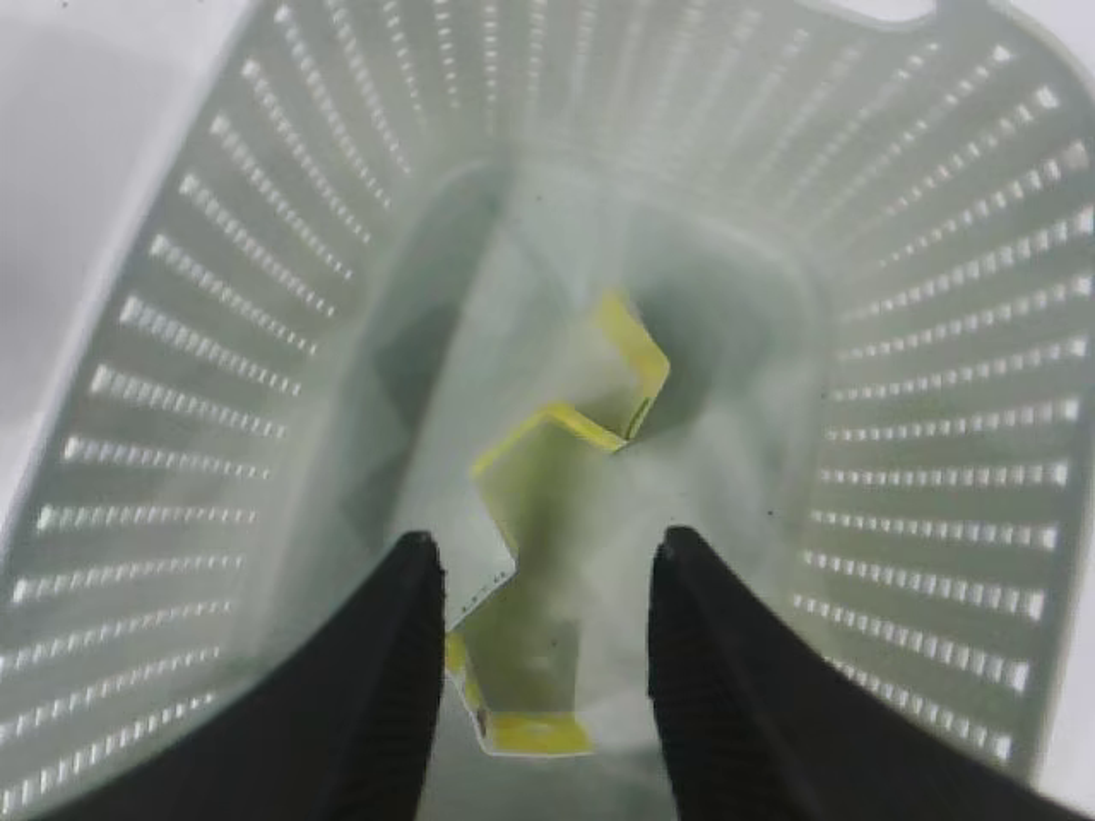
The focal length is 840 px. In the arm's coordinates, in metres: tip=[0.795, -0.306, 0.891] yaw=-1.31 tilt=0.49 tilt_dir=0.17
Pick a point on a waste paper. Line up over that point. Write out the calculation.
Waste paper: at (555, 508)
Where the gripper would land: (519, 500)
Offset right in the image ≈ 0.010 m
Offset up in the image ≈ -0.003 m
Image right, in the arm's axes = (cos(yaw), sin(yaw)) = (cos(-1.31), sin(-1.31)) = (0.258, -0.966)
Image up, in the arm's axes = (-sin(yaw), cos(yaw)) = (0.966, 0.258)
Move = offset right · image right + offset up · image up = 0.010 · (0.258, -0.966) + (-0.003) · (0.966, 0.258) = (0.000, -0.010) m
Goal = tip + move = (0.795, -0.306) + (0.000, -0.010) = (0.795, -0.316) m
Length of the move = √(0.000² + (-0.010)²) = 0.010 m
Already lined up (within 0.02 m)? 0.010 < 0.02, so yes
